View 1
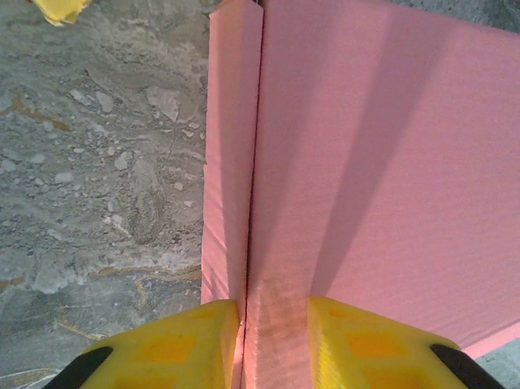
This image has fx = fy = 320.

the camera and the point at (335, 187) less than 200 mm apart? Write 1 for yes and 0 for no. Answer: 1
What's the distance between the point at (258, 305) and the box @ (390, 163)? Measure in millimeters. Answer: 64 mm
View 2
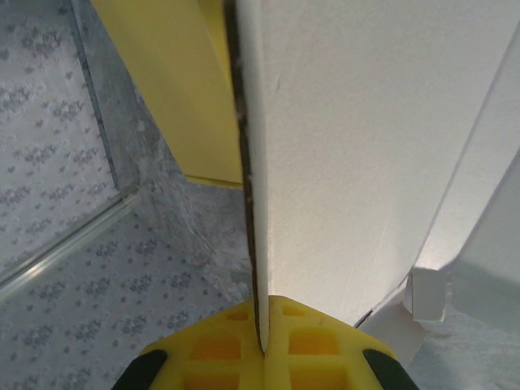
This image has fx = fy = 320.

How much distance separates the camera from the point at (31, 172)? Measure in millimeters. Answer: 520 mm
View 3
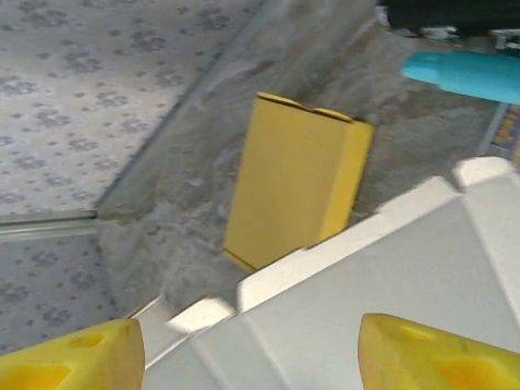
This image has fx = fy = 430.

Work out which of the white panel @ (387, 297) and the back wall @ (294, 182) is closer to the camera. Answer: the white panel
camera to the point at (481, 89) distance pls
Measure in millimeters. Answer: 320 mm
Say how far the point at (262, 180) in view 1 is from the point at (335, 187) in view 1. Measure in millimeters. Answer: 26 mm
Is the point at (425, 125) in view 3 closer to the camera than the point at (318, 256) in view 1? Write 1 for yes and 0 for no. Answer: 0
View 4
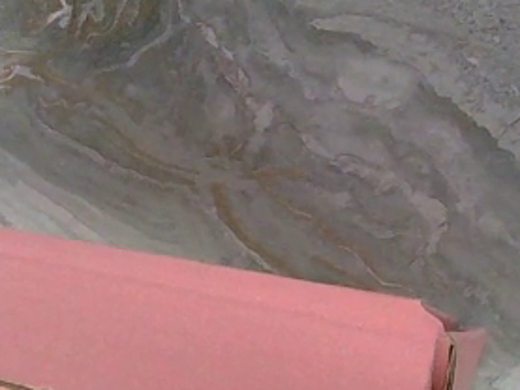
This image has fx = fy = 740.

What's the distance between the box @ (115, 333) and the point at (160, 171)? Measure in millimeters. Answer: 145 mm
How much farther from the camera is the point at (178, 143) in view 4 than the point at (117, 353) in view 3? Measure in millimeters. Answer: 169 mm
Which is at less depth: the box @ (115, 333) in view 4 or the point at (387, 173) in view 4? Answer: the box @ (115, 333) in view 4
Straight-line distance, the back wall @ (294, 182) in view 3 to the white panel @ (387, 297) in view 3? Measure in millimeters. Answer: 242 mm
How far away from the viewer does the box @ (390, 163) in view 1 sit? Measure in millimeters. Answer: 108 mm
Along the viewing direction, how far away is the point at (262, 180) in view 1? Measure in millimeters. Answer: 87 mm
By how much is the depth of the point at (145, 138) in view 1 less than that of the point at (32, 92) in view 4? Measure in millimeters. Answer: 172 mm
